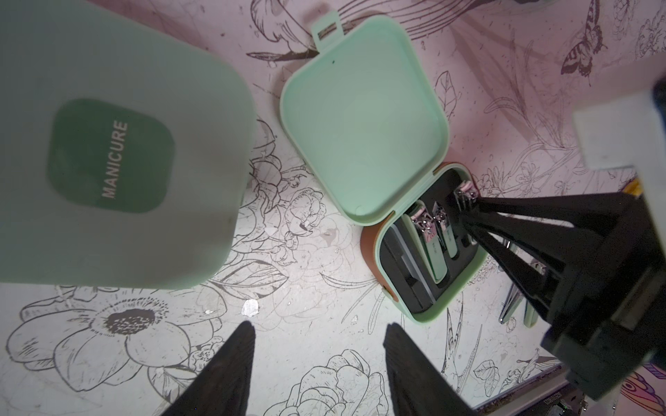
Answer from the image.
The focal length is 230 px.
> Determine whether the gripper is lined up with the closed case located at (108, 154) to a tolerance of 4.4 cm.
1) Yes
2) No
2
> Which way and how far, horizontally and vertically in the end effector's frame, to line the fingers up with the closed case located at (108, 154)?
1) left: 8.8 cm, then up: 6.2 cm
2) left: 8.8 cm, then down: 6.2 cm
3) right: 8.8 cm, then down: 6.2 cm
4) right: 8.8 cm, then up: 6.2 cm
1
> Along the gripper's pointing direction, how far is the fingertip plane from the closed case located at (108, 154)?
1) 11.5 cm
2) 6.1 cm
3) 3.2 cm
3
